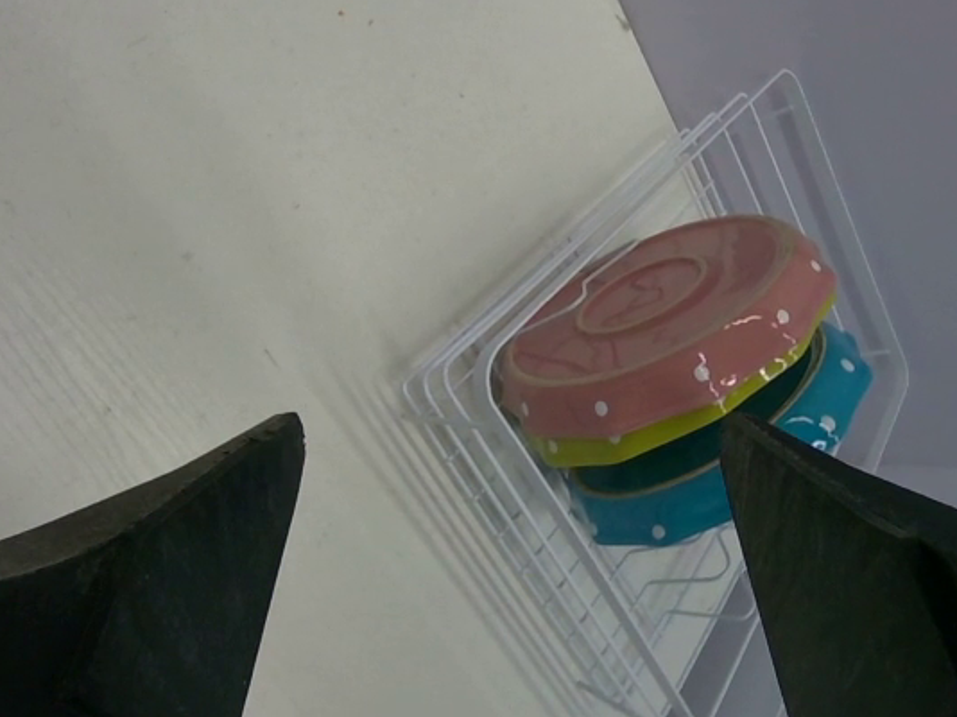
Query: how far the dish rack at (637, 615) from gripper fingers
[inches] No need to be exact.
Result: Approx. 17 in.
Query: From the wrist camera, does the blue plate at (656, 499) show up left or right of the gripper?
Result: Right.
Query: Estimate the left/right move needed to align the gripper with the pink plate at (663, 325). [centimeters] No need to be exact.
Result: Right 8 cm.
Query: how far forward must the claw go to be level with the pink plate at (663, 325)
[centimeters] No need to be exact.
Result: Approx. 15 cm.
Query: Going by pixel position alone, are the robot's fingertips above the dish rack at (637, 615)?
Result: Yes.
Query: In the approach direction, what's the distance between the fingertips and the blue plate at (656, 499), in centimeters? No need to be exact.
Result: Approx. 9 cm.
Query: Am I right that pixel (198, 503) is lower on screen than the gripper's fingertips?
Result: Yes.
